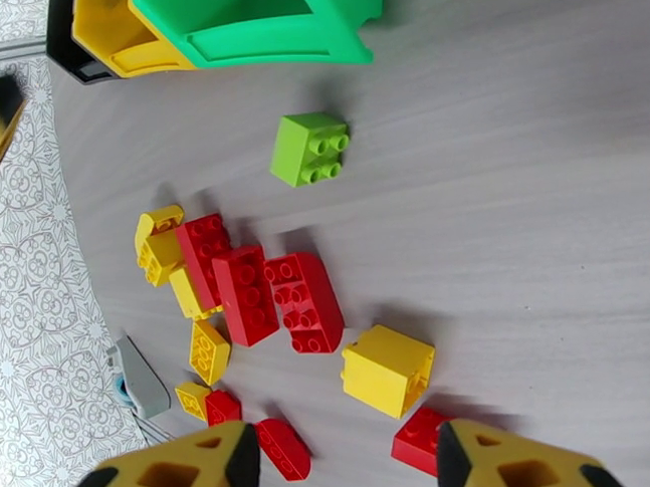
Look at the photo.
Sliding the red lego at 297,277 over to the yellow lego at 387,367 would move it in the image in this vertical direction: down.
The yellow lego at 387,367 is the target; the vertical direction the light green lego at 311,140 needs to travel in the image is down.
